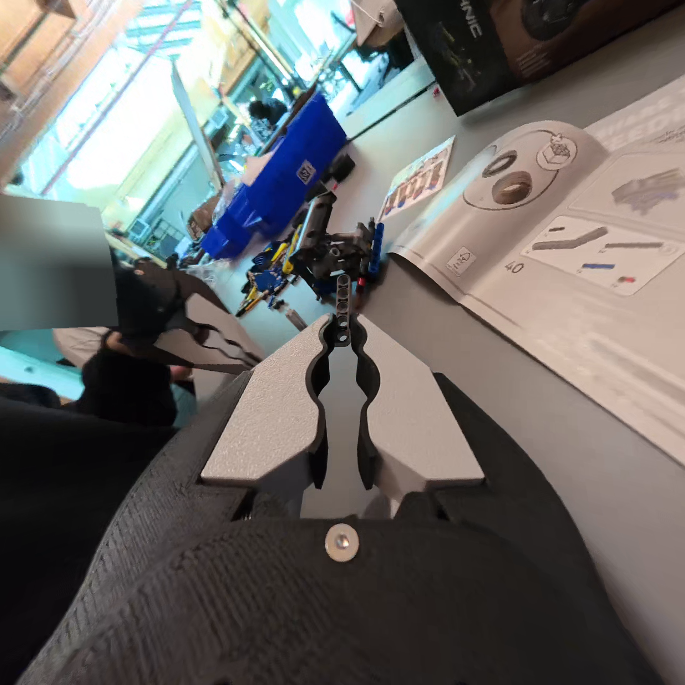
camera-to-desk at pixel (482,370) distance: 14 cm.
the point at (623,38) compared to the open instruction book at pixel (556,278), nearer: The open instruction book at pixel (556,278).
the blue bin at pixel (282,185) z distance from camera: 61 cm.
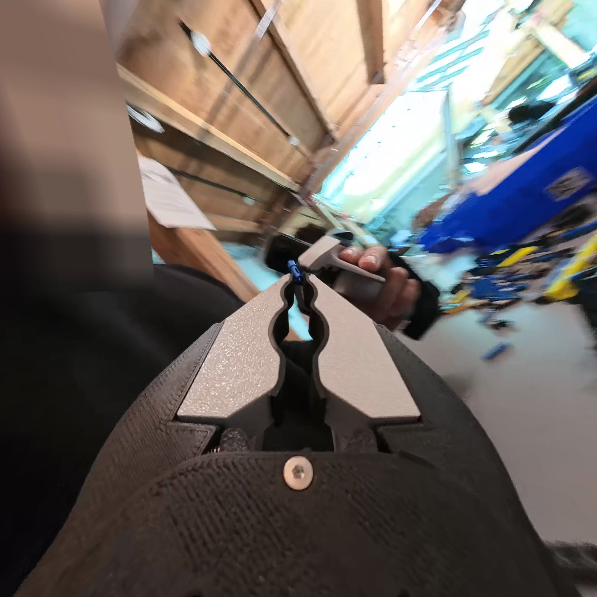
camera-to-grey table at pixel (484,371) distance: 23 cm.
the point at (256,117) compared to the point at (147,50), nearer: The point at (147,50).
the point at (12,326) z distance from camera: 19 cm.
